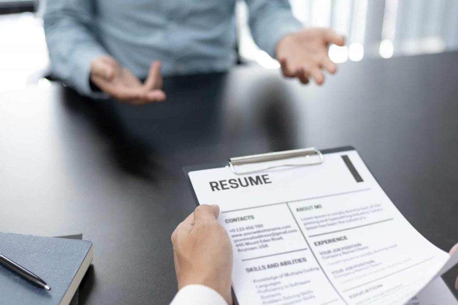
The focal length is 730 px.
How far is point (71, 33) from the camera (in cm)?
137.8
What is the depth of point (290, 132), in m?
1.13
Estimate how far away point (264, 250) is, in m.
0.82
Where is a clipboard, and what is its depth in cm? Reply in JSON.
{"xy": [264, 159], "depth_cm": 93.7}
